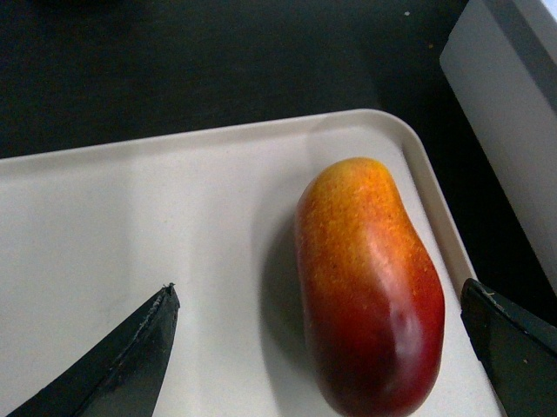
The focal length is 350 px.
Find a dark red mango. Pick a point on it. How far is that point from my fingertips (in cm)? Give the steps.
Where the fingertips would meet: at (317, 294), depth ≈ 10.0 cm
Dark red mango: at (370, 290), depth ≈ 13.1 cm
Forward = object depth − fingertip depth = 13.1 − 10.0 = 3.1 cm
Right of the fingertips ≈ 2.2 cm
Down from the fingertips ≈ 0.6 cm
Total distance = √(forward² + right² + down²) = √(3.1² + 2.2² + 0.6²) = 3.8 cm
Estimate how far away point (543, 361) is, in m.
0.073
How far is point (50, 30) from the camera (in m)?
0.275
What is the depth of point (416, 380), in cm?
12.5
